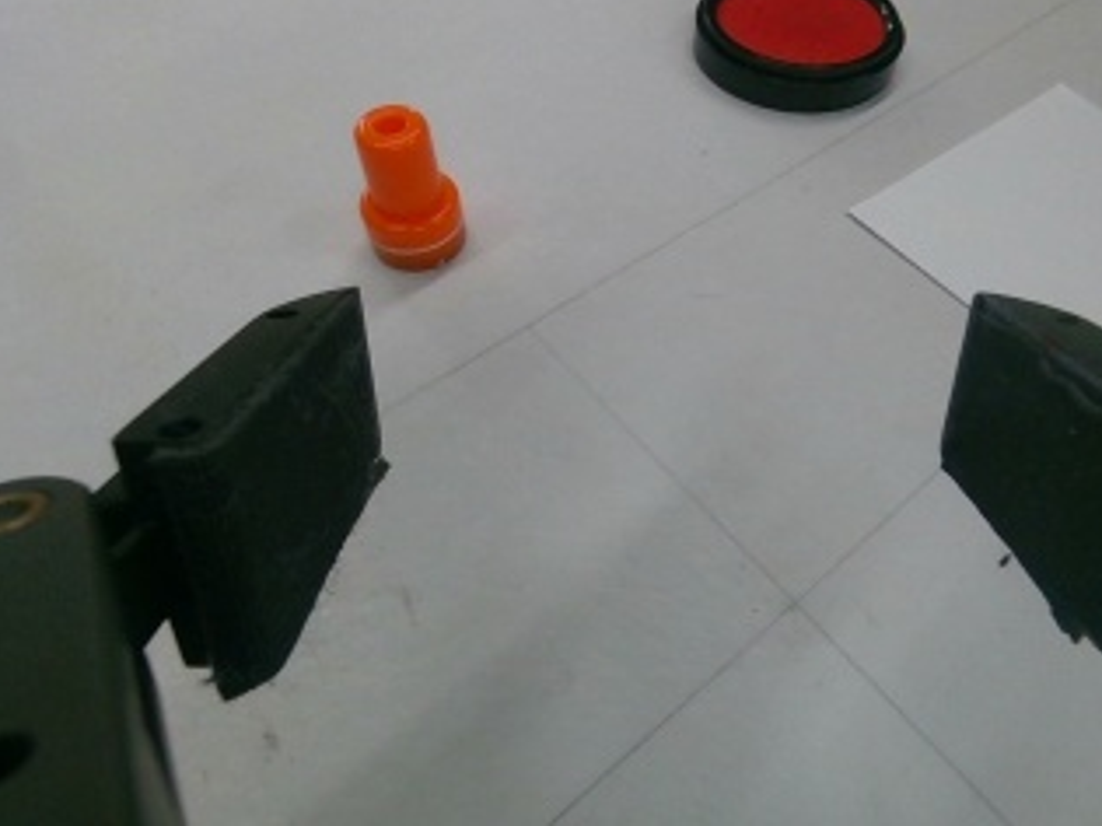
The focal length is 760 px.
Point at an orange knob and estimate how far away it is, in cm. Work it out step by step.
Pixel: (407, 201)
Edges: (402, 105), (417, 268)
Size in pixels = sqrt((417 - 402)^2 + (268 - 105)^2) = 164 px
Real size ≈ 4.0 cm
Distance = focal length * real size / size in pixels = 760 * 4.0 / 164 = 18.5 cm
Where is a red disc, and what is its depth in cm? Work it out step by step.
Pixel: (806, 26)
Edges: (722, 26), (883, 26)
Size in pixels = 883 - 722 = 161 px
Real size ≈ 5.3 cm
Distance = focal length * real size / size in pixels = 760 * 5.3 / 161 = 25.0 cm
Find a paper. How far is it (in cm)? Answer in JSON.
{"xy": [1068, 215], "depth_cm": 21.7}
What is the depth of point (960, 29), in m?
0.268
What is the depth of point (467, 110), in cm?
23.7
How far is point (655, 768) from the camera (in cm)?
13.5
